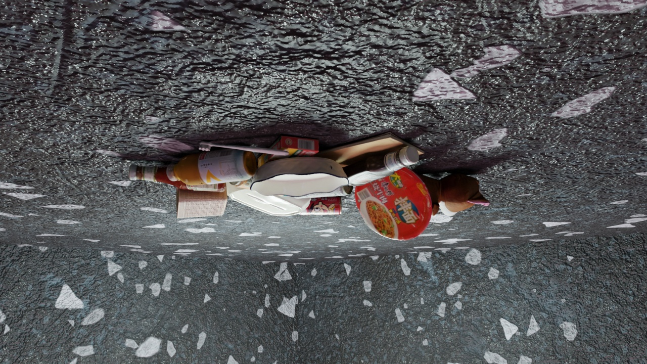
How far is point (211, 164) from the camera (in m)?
0.912
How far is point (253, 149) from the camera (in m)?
0.865
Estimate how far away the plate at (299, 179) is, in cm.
97.6
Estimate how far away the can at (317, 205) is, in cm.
137.7
